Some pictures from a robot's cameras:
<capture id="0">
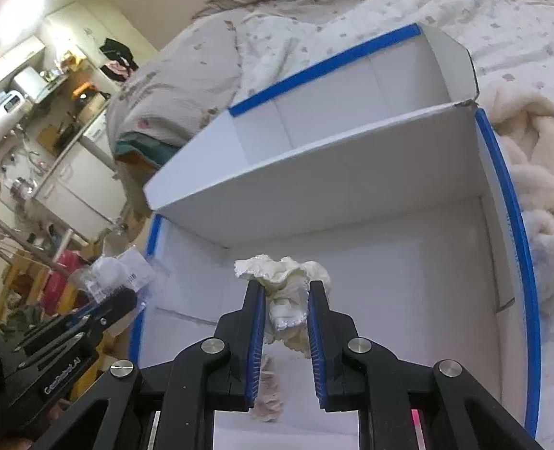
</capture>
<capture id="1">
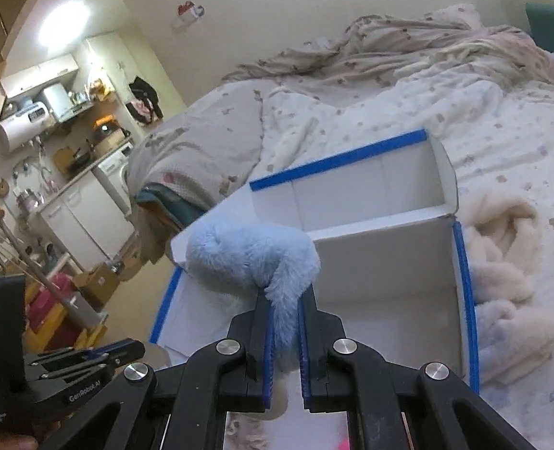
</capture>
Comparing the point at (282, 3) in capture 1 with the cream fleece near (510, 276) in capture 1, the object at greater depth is the point at (282, 3) in capture 1.
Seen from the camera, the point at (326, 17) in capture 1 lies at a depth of one thousand two hundred seventy millimetres.
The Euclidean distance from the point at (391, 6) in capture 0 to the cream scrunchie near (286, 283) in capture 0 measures eight hundred sixty-four millimetres.
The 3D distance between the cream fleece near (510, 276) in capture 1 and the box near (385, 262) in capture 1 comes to one hundred forty-four millimetres.
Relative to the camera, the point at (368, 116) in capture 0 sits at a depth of three hundred seventy-seven millimetres.
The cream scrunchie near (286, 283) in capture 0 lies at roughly one hundred eighteen millimetres from the camera.
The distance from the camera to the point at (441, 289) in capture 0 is two hundred twenty-four millimetres.
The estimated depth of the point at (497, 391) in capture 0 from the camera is one hundred fifty-seven millimetres.
